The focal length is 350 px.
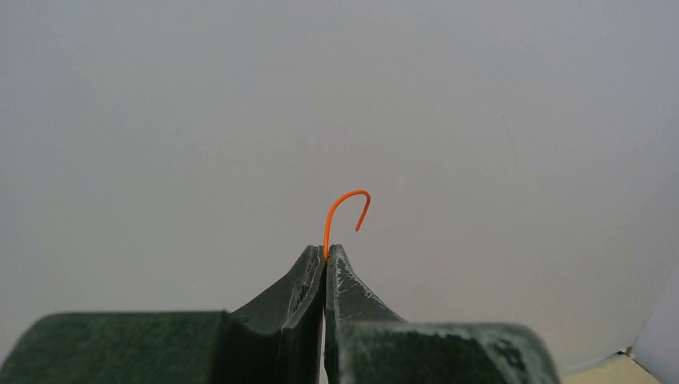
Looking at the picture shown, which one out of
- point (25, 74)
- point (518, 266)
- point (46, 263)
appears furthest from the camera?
point (518, 266)

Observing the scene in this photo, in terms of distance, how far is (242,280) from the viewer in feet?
1.011

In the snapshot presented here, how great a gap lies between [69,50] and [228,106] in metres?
0.095

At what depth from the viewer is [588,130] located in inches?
13.79

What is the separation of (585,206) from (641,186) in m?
0.089

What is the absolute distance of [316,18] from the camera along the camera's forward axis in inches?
9.23

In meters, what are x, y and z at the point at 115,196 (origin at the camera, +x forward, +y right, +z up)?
(0.247, -0.166, -0.001)

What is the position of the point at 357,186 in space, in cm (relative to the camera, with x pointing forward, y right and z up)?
(29.8, 1.1, 0.7)

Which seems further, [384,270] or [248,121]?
[384,270]

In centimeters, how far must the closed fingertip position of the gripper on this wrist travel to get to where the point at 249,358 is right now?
10.8

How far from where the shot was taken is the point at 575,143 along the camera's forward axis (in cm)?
35.3

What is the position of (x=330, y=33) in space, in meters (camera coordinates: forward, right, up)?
(0.241, -0.010, 0.114)

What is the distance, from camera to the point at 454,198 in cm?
33.6

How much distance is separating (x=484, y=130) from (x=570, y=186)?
151 millimetres

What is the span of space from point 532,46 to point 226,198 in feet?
0.936

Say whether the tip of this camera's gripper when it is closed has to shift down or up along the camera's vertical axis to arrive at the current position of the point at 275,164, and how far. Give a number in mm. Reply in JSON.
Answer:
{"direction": "up", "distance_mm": 49}

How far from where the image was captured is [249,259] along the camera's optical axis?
0.986 ft

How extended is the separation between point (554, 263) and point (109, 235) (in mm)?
484

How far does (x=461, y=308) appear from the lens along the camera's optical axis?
417mm

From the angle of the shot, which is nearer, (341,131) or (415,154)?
(341,131)

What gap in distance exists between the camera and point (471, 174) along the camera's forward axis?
32.9 cm

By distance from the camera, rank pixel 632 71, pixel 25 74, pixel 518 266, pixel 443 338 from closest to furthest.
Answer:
pixel 443 338 < pixel 25 74 < pixel 632 71 < pixel 518 266

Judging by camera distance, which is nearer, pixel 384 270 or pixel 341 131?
pixel 341 131

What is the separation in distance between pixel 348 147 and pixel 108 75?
0.170 meters

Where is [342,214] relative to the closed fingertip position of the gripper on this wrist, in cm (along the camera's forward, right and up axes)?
(15.7, 0.6, 0.8)

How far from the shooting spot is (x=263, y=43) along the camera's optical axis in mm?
232

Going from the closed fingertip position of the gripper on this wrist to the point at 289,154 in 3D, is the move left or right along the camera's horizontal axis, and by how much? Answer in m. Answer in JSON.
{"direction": "left", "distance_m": 0.035}
